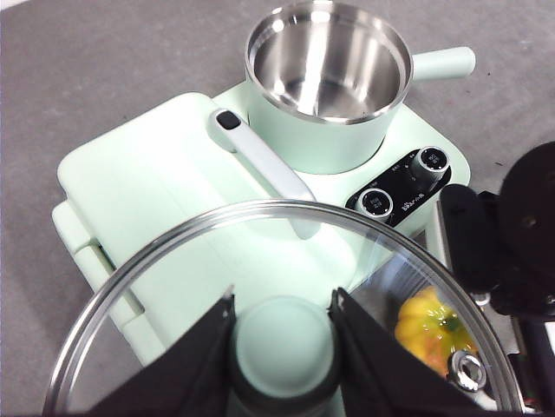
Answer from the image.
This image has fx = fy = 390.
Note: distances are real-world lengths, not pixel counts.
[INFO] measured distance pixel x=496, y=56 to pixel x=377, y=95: 30 centimetres
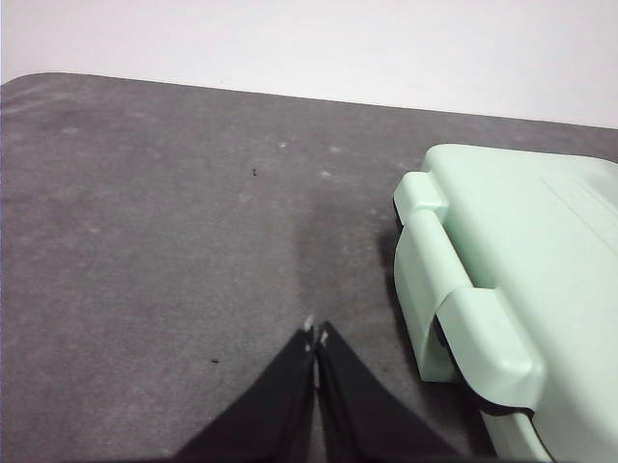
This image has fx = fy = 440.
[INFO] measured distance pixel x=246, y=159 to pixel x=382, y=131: 22 centimetres
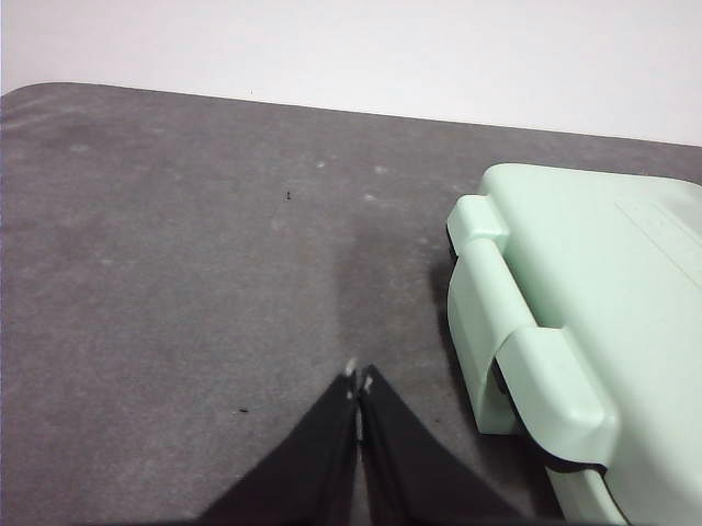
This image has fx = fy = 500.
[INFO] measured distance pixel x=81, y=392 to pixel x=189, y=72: 50 centimetres
